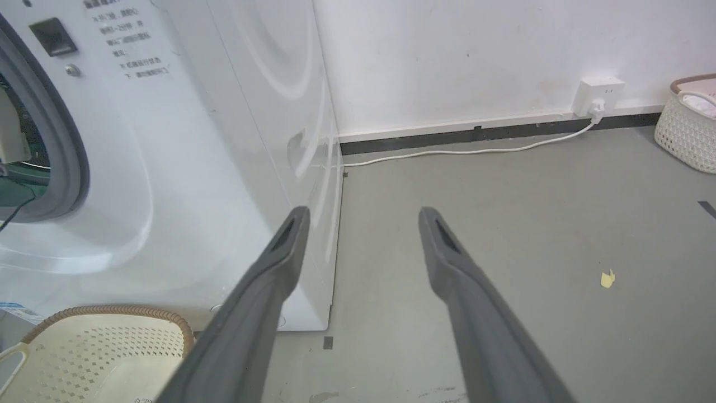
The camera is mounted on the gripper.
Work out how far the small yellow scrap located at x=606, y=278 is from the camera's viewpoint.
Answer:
about 0.494 m
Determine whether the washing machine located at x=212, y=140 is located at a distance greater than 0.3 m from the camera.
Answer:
no
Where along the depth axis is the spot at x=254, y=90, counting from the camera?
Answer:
about 0.275 m
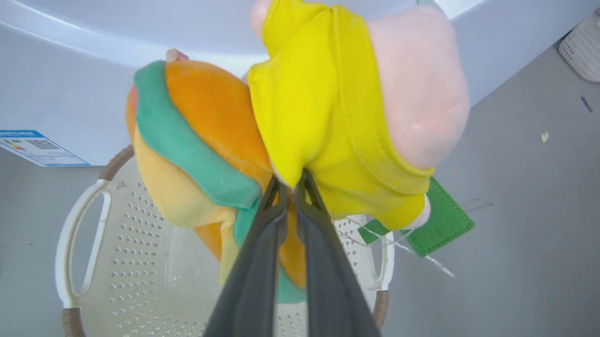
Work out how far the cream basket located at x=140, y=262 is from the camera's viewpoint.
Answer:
about 0.291 m
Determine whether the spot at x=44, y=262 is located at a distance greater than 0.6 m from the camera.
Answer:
no
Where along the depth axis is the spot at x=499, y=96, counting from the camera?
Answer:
about 0.590 m
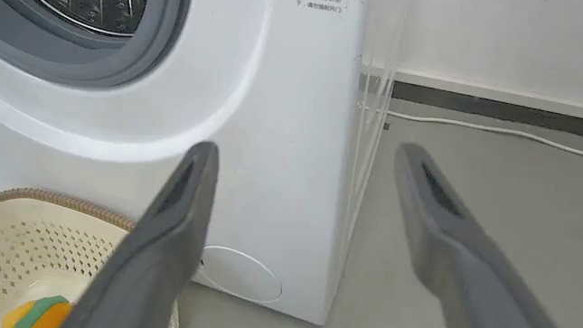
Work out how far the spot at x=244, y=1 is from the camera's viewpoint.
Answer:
about 0.330 m
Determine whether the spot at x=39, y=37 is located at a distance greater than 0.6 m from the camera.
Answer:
no
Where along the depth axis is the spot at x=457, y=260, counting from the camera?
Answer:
about 0.087 m
